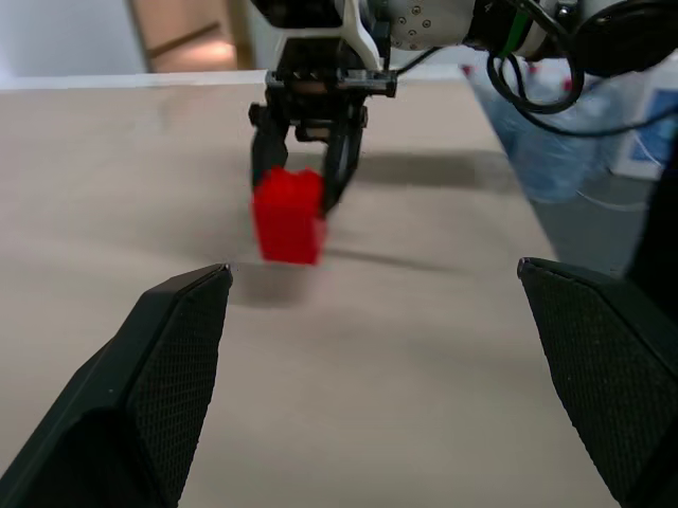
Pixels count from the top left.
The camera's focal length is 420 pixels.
Under 15 cm from the camera, the red cube located at (286, 215)?
(A) No
(B) Yes
Answer:
A
Which one is less deep in the scene, point (267, 205) or point (434, 15)?
(A) point (267, 205)
(B) point (434, 15)
Answer:
A
Report the depth value at point (192, 345).
(A) 8 cm
(B) 5 cm
(C) 4 cm
(D) 11 cm
Answer:
A
